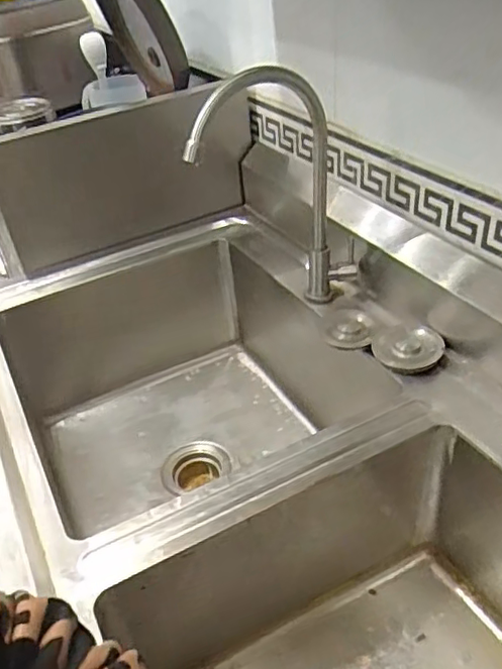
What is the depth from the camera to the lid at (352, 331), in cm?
79.9
